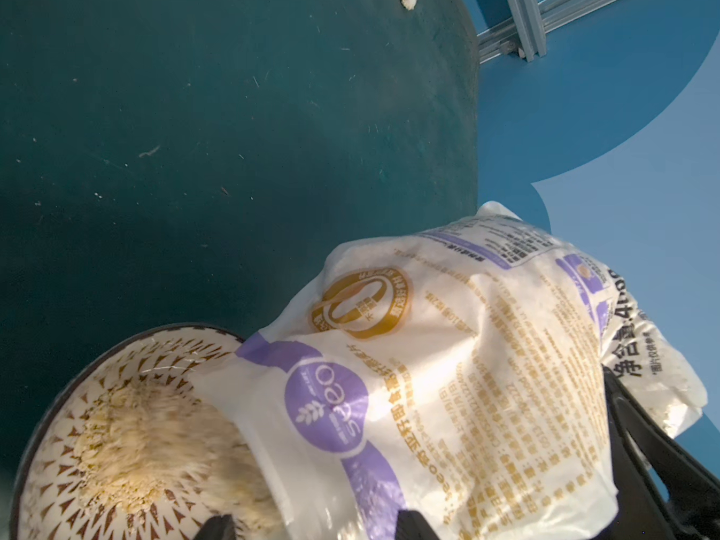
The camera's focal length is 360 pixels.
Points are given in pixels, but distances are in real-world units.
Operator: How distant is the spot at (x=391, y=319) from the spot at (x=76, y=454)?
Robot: 11.5 centimetres
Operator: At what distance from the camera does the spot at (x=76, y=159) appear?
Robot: 15.2 centimetres
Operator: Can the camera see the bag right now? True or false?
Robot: True
